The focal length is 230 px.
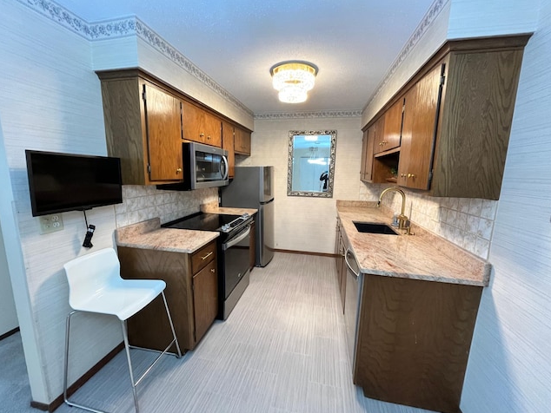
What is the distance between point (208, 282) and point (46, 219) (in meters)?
1.15

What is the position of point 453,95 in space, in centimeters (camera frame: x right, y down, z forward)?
(94, -58, 119)

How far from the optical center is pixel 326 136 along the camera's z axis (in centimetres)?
370

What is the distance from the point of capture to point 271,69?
210cm

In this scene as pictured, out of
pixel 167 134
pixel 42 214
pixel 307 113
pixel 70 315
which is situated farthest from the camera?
pixel 307 113

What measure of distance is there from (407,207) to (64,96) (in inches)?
120

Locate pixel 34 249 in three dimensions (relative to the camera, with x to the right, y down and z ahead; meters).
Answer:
(-1.37, 0.24, 1.29)

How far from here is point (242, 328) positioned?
215 cm

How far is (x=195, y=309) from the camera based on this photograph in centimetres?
182

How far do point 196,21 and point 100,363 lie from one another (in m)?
2.51

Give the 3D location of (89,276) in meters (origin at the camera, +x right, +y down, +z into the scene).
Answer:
(-1.24, 0.46, 1.51)

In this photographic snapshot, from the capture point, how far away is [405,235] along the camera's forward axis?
2.10 m

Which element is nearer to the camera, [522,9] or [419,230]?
[522,9]

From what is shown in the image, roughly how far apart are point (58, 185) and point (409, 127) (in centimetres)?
225

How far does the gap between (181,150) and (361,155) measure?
2716 mm

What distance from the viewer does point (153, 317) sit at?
1809 mm

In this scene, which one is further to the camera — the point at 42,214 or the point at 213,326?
the point at 213,326

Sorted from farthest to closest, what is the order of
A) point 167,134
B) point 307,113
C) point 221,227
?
point 307,113 > point 221,227 > point 167,134

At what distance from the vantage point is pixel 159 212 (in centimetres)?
227

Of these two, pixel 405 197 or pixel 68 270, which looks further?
pixel 405 197

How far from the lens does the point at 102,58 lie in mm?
1546

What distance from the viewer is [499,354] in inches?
44.0

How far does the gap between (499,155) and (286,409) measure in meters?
1.91
